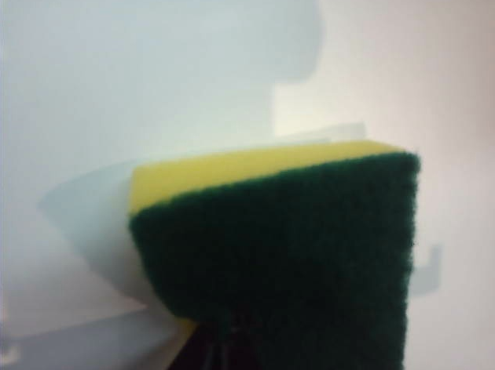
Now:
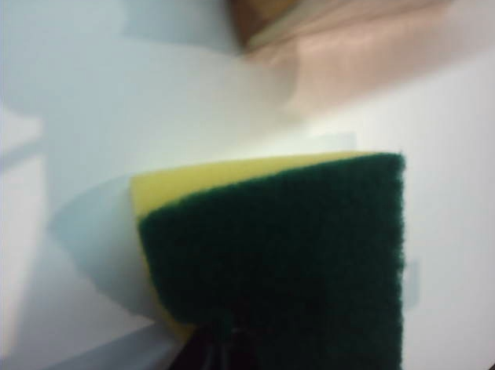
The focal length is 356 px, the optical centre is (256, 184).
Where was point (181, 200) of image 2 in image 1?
moved
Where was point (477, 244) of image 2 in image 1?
out of view
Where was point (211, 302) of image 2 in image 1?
moved
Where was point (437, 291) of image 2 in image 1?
out of view
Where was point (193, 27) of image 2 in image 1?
out of view
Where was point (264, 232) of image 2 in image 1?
moved
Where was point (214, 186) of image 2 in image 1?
moved
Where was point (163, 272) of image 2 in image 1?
on the gripper
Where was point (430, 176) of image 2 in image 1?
out of view
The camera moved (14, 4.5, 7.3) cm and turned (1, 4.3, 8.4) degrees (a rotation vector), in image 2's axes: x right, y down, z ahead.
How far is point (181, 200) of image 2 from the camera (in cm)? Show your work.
Same point in image 1: it moved, so can't triangulate
Depth ≈ 8.1 cm
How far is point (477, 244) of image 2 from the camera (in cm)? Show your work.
Same point in image 1: out of view, so can't triangulate
Depth ≈ 16.0 cm
